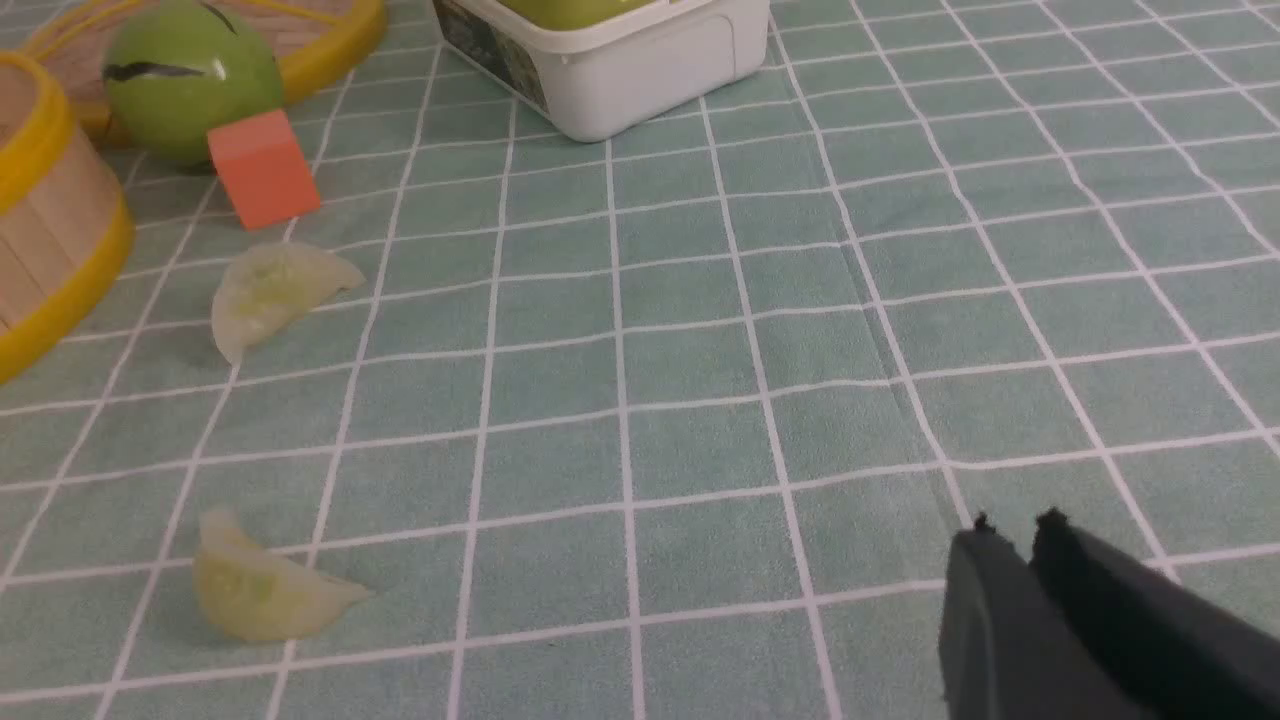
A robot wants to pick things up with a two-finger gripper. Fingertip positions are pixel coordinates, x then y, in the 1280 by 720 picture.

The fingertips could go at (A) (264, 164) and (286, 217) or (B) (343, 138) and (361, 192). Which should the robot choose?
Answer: A

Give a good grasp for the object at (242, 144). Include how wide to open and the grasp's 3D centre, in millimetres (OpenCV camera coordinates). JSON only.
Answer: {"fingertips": [[211, 209], [336, 170]], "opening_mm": 56, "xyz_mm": [-174, -85, 412]}

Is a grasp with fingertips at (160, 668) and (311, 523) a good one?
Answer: Yes

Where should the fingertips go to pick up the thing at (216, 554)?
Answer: [[174, 656], [300, 527]]

